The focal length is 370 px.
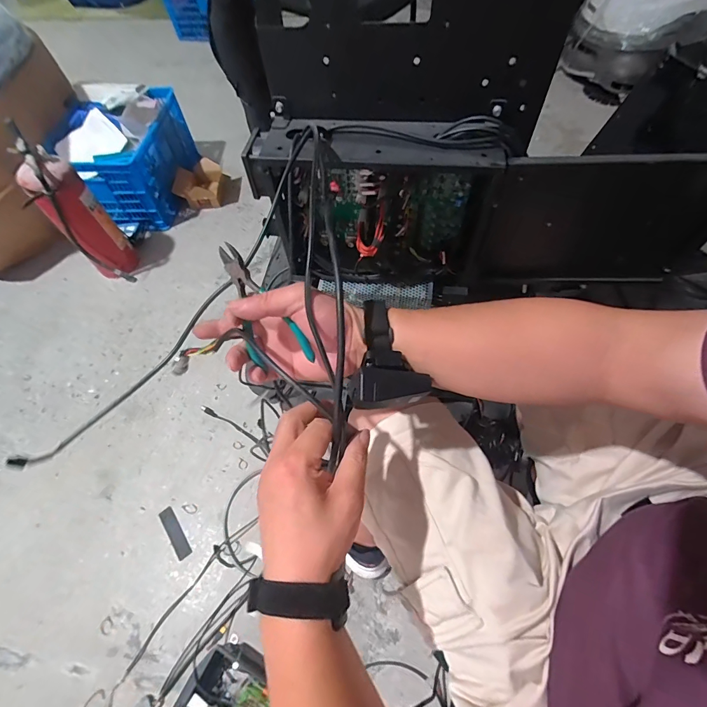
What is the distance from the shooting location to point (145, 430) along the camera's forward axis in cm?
98.8

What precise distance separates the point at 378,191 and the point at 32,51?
143.5 centimetres

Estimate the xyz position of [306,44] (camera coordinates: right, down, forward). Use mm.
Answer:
(-51, -332, 401)

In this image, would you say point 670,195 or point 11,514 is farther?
point 11,514

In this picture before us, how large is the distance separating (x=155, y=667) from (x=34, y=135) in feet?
4.904

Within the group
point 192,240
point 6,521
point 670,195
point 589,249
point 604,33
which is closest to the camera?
point 670,195

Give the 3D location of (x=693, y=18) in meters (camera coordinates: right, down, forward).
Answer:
(1.241, -1.223, 1.362)

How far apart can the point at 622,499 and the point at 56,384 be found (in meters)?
1.300

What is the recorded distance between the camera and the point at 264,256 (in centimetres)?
124.5

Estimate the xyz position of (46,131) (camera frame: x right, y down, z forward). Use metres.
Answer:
(-0.990, -0.714, 1.201)

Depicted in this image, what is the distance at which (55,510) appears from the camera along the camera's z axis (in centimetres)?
89.0

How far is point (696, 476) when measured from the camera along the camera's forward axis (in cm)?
38.0

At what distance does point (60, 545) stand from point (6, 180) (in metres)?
1.060

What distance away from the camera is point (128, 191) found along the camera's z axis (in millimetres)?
1199

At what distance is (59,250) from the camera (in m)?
1.295

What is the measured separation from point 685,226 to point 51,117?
1.697 meters

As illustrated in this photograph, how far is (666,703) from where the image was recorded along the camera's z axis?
0.178 meters

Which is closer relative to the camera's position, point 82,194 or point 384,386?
point 384,386

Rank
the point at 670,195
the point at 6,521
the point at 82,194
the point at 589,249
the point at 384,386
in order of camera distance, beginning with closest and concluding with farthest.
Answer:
1. the point at 384,386
2. the point at 670,195
3. the point at 589,249
4. the point at 6,521
5. the point at 82,194

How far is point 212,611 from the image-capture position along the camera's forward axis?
77.6 cm

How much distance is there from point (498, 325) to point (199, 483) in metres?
0.840

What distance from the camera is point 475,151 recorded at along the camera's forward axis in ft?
1.352

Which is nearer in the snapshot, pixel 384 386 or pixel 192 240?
pixel 384 386
